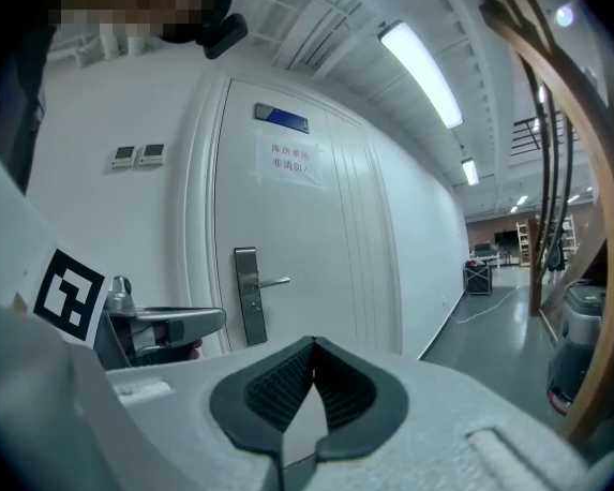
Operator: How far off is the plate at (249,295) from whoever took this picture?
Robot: roughly 19.5 inches
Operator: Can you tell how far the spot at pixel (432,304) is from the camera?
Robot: roughly 49.5 inches
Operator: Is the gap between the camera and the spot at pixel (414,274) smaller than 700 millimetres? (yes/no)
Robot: no
